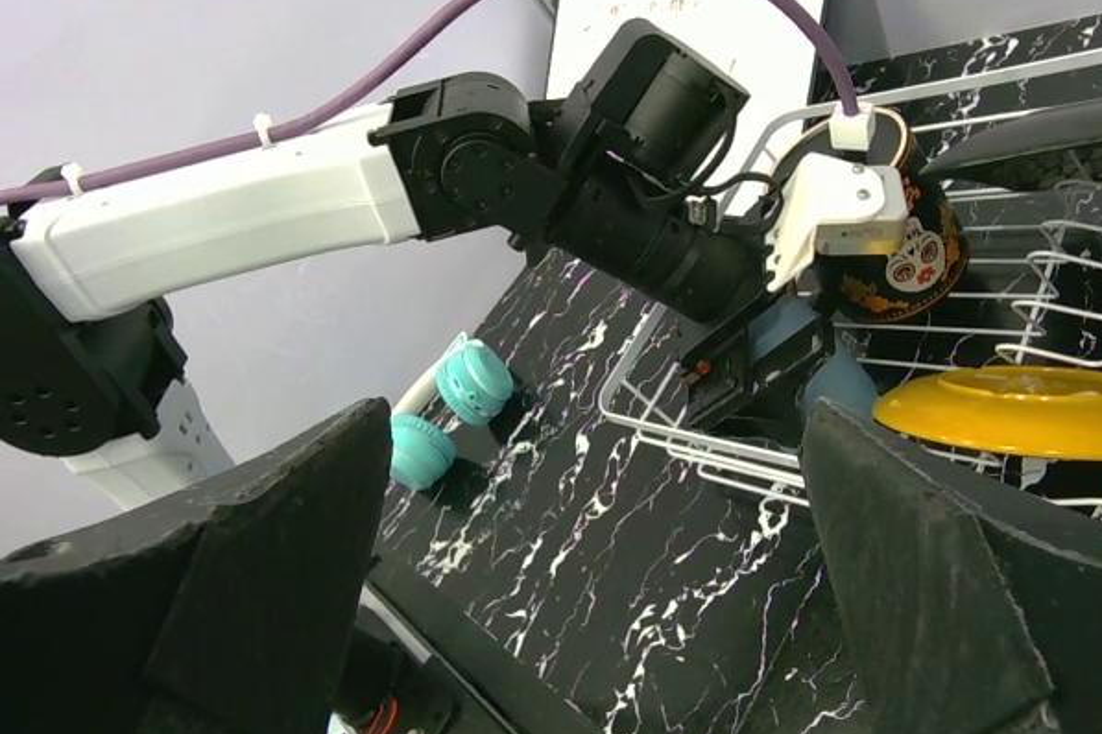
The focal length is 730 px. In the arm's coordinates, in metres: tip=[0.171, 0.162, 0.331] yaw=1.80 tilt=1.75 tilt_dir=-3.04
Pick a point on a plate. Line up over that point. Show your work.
Plate: at (1006, 410)
Spot straight below the gripper: below the picture
Error right in the picture: about 0.079 m
Error up in the picture: about 0.118 m
Picture right, in the arm's axes = (cos(yaw), sin(yaw)) = (cos(1.80), sin(1.80)) = (-0.227, 0.974)
Picture up, in the arm's axes = (-sin(yaw), cos(yaw)) = (-0.974, -0.227)
Move = error right * picture right + error up * picture up = 0.079 * (-0.227, 0.974) + 0.118 * (-0.974, -0.227) = (-0.133, 0.050) m
Target = tip + move = (0.171, 0.162) + (-0.133, 0.050) = (0.038, 0.212) m
Distance to move = sqrt((-0.133)^2 + 0.050^2) = 0.142 m
Already lined up (within 0.02 m)? 0.142 >= 0.02, so no
